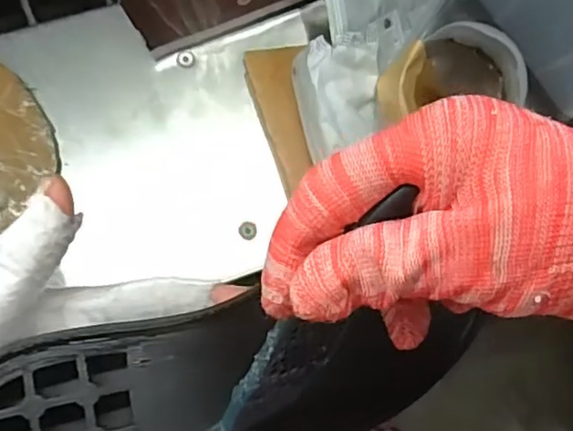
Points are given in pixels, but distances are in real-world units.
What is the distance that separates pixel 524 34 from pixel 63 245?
32.7 cm

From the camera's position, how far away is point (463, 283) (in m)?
0.16

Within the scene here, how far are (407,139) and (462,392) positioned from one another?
1.23 meters

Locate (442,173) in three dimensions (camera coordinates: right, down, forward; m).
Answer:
(0.044, -0.012, 0.161)

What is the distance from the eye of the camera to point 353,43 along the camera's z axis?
44.5cm

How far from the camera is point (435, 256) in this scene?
160 millimetres

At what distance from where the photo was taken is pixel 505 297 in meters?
0.16

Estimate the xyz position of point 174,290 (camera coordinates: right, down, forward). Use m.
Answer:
(-0.044, 0.031, 0.254)

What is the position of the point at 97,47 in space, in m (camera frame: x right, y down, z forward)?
(-0.147, -0.134, 0.513)

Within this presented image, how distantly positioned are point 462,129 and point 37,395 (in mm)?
171

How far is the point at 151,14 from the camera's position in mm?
451

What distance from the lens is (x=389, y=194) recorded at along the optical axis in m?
0.17

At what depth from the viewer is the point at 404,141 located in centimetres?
16.5

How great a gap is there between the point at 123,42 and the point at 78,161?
0.11 metres

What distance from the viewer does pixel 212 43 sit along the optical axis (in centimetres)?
50.5

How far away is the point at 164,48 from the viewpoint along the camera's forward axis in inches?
19.50
